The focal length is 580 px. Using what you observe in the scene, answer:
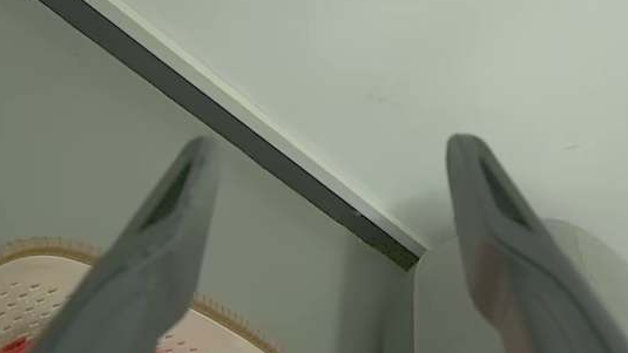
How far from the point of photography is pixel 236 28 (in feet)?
2.071

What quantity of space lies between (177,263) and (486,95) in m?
0.635

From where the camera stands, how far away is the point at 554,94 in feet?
2.193

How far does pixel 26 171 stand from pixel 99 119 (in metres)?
0.106

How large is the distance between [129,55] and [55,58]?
8.7 cm

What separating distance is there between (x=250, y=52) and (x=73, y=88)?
0.194 m

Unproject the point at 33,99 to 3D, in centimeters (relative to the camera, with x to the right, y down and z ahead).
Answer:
(-27.5, -7.6, 56.1)

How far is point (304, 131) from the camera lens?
747 mm

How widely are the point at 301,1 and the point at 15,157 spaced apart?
31.5cm

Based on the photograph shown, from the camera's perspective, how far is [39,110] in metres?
0.562

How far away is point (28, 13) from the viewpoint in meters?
0.598

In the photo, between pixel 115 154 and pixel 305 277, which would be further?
pixel 305 277

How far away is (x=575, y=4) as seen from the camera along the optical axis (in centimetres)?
57.6

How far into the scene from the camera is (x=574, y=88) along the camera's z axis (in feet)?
2.159

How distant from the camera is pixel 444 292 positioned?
69.3 centimetres

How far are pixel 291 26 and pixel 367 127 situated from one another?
0.176 metres

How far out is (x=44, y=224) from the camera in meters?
0.521

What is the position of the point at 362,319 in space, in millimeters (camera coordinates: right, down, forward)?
(63, 187, 794)

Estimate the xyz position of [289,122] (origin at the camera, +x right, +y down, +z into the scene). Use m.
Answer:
(-0.032, -0.069, 0.735)

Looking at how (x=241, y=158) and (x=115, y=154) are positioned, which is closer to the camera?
(x=115, y=154)
